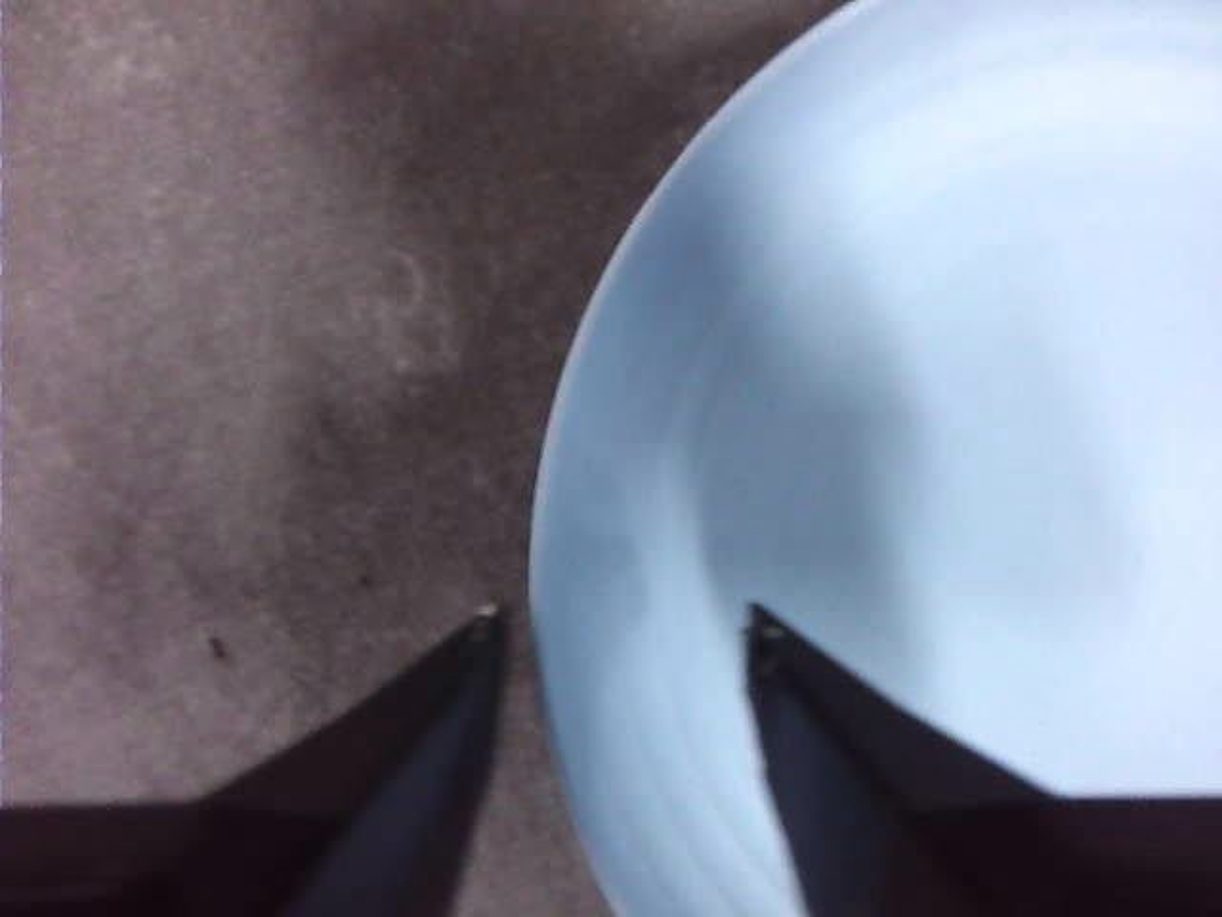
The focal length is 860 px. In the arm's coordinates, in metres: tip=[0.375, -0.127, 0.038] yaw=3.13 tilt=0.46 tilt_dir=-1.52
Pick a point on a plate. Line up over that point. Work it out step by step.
Plate: pixel (898, 440)
Spot straight below the gripper: (629, 624)
Error right in the picture ≈ 0.049 m
Error up in the picture ≈ 0.034 m
Picture right, in the arm's axes = (cos(yaw), sin(yaw)) = (cos(3.13), sin(3.13)) = (-1.000, 0.012)
Picture up, in the arm's axes = (-sin(yaw), cos(yaw)) = (-0.012, -1.000)
Move = error right * picture right + error up * picture up = 0.049 * (-1.000, 0.012) + 0.034 * (-0.012, -1.000) = (-0.049, -0.033) m
Target = tip + move = (0.375, -0.127) + (-0.049, -0.033) = (0.326, -0.160) m
Length of the move = sqrt((-0.049)^2 + (-0.033)^2) = 0.059 m
Lined up to begin with (within 0.02 m)? 0.059 >= 0.02, so no
